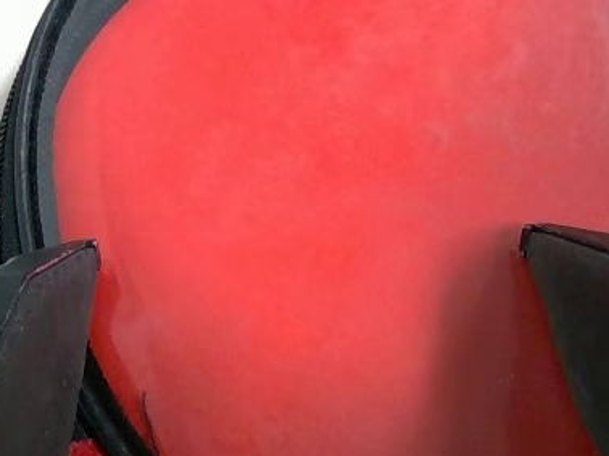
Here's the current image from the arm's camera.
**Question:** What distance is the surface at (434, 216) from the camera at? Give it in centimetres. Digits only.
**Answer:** 11.2

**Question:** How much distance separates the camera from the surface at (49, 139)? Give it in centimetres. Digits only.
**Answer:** 10.6

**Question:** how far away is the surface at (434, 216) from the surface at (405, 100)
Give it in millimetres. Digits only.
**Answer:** 25

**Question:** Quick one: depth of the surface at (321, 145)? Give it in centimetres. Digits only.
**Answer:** 11.6

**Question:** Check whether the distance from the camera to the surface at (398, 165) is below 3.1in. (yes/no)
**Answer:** No.

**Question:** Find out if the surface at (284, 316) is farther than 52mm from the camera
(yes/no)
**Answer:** Yes.

